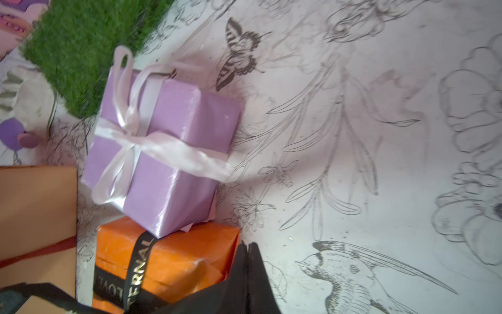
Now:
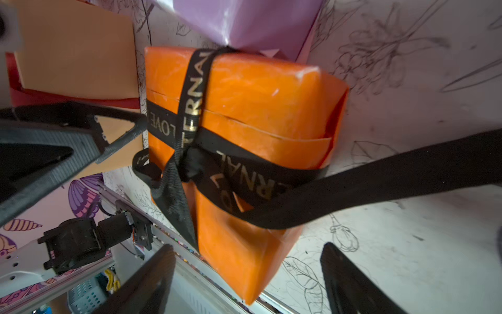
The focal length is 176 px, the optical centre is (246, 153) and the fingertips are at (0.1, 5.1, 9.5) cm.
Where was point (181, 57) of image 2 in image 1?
[128, 241]
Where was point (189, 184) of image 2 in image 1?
out of view
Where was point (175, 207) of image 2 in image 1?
out of view
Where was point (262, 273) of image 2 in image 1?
out of view
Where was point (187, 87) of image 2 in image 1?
[133, 265]
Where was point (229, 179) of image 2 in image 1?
out of view
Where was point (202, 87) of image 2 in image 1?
[144, 267]
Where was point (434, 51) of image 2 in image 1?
[271, 210]
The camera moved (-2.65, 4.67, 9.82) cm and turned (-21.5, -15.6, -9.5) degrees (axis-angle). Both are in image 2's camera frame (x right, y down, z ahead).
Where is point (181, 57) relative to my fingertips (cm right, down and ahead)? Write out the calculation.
Match in image 1: (128, 241)
Lens distortion: small, but non-square pixels can throw off triangulation
Estimated depth ≈ 10.8 cm
Right of the camera ≈ -4.0 cm
Down from the camera ≈ -5.5 cm
Offset = (right, down, depth) - fingertips = (-4.0, -5.5, 10.8) - (0.1, 5.1, 9.5) = (-4.1, -10.6, 1.3) cm
Between the fingers? no
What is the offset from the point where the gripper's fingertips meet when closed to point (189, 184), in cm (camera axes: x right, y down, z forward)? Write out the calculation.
Match in image 1: out of view, so can't triangulate
Estimated depth ≈ 12.2 cm
Right of the camera ≈ -3.9 cm
Down from the camera ≈ 1.9 cm
Offset = (right, down, depth) - fingertips = (-3.9, 1.9, 12.2) - (0.1, 5.1, 9.5) = (-4.0, -3.2, 2.7) cm
Between the fingers? no
